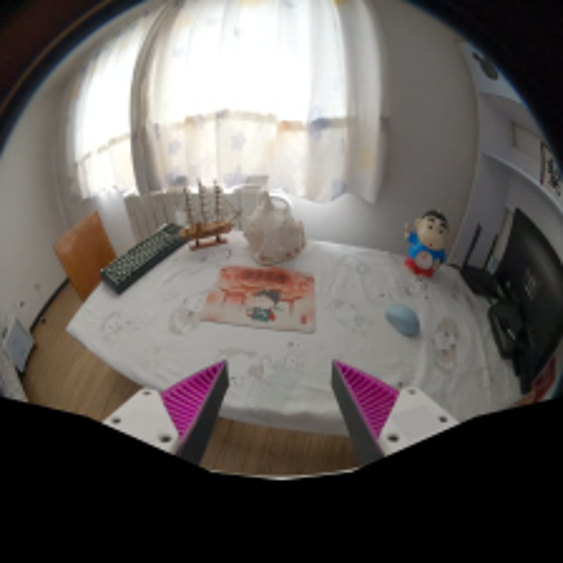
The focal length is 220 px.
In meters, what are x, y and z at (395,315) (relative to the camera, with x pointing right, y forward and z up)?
(0.268, 0.465, -0.082)

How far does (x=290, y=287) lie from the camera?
568 millimetres

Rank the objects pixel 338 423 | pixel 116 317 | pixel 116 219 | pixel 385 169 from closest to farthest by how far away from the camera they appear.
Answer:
pixel 338 423
pixel 116 317
pixel 385 169
pixel 116 219

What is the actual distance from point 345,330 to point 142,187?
1.01 m

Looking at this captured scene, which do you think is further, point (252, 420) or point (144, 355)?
point (144, 355)

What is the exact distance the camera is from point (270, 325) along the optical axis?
1.553ft

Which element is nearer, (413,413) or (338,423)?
(413,413)

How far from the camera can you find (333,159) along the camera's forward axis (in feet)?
2.16

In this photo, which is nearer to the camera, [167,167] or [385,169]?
[385,169]

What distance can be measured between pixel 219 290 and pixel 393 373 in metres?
0.45

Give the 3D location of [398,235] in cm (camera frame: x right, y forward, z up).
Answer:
(52.9, 88.4, 20.7)

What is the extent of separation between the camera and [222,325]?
46.5 cm

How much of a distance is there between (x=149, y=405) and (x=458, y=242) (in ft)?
3.83

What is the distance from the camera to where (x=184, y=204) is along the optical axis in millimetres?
911

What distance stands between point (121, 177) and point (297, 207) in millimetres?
999

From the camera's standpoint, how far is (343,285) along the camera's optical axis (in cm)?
58.3

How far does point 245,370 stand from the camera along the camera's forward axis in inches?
15.24

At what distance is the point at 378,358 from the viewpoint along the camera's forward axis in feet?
1.35

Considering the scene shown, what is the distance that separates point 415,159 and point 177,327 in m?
1.00

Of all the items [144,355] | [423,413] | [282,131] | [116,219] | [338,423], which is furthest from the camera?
[116,219]

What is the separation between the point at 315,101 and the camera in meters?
0.54

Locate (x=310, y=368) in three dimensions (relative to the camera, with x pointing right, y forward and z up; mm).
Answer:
(55, 398, -169)

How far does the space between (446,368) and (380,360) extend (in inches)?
7.25
